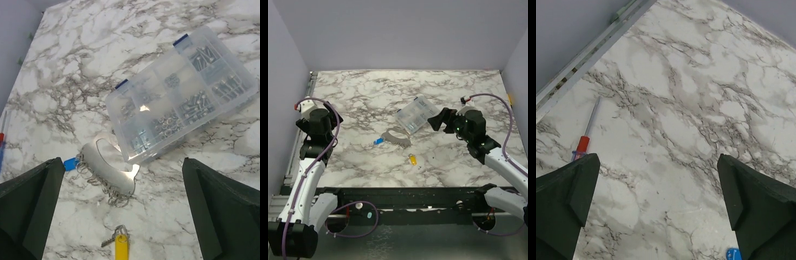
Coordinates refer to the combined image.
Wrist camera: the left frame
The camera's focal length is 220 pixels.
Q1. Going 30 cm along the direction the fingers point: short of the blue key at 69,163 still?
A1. No.

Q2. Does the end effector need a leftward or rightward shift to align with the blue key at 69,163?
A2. I'm going with left.

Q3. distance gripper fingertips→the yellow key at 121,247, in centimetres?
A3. 22.7 cm in a straight line.

